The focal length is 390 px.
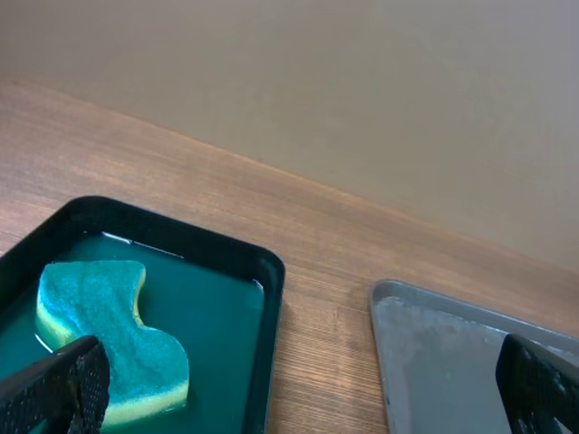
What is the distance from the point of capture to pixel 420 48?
50.8cm

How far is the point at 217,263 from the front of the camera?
35.7 centimetres

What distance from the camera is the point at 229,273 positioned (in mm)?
360

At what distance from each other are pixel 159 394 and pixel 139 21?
48.1cm

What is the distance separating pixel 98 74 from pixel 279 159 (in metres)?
0.282

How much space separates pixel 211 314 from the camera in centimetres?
31.8

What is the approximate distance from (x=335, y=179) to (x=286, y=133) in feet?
0.346

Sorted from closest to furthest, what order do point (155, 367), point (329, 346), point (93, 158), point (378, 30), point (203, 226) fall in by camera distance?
point (155, 367) → point (329, 346) → point (203, 226) → point (93, 158) → point (378, 30)

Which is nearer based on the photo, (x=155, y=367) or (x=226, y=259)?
(x=155, y=367)

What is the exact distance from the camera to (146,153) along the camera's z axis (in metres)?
0.513

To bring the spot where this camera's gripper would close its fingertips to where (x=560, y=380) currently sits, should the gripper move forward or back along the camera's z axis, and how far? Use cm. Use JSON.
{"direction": "back", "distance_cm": 2.6}

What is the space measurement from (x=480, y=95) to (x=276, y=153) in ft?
0.988

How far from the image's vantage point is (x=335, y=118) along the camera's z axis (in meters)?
0.565

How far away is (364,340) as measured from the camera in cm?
35.6

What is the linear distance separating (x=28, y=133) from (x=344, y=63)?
397mm

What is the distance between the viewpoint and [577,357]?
1.462ft

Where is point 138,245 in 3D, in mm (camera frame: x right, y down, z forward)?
(-135, 25, 354)

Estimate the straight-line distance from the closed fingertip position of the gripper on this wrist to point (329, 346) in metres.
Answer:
0.255

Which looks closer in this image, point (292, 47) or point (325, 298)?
point (325, 298)

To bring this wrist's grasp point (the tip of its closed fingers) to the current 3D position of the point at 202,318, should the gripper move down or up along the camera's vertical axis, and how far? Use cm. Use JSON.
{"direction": "down", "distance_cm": 4.6}

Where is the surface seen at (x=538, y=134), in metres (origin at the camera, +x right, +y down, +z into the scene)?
(0.363, -0.121, 0.554)

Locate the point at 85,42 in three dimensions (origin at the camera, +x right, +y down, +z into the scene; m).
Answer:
(-0.277, -0.237, 0.538)

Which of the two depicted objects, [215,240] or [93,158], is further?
[93,158]

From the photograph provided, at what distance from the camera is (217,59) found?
1.756ft

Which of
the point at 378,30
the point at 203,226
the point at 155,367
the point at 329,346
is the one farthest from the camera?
the point at 378,30

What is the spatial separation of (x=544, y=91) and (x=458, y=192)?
0.592 ft

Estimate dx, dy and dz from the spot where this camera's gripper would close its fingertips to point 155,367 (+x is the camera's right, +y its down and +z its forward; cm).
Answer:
(-8.1, 5.4, 13.5)
